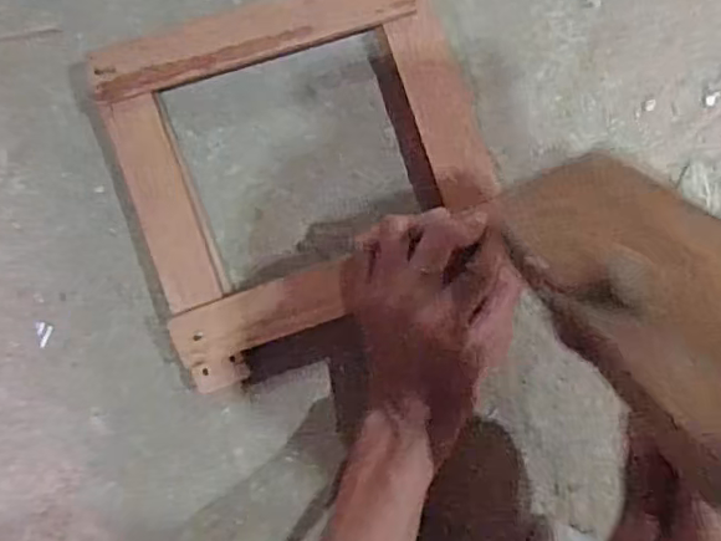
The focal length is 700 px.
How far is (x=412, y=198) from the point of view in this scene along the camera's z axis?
459 mm

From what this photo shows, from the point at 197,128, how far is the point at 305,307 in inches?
5.62

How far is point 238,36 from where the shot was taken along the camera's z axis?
1.399 ft

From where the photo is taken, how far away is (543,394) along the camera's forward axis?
45.9cm

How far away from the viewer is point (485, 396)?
0.467 meters

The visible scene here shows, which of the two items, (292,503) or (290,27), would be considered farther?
(292,503)

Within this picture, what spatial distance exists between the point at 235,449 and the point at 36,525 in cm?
14.7

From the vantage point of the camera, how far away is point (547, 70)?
44.8 centimetres

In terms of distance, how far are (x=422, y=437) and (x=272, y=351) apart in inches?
4.32

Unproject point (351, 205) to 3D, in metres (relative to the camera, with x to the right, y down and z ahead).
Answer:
(-0.006, -0.043, 0.462)

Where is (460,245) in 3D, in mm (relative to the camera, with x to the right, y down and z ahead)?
(55, -15, 395)

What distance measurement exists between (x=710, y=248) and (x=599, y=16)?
0.248 m

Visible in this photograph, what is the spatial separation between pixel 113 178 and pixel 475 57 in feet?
0.827

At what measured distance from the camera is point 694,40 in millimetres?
462

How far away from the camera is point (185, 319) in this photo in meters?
0.446

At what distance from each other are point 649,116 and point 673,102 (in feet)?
0.062

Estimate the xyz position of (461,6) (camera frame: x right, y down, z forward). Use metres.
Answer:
(0.066, -0.171, 0.444)

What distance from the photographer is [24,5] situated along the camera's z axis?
460 mm

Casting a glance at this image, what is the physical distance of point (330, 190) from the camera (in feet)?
1.523

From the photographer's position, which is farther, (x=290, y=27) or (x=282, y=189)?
(x=282, y=189)
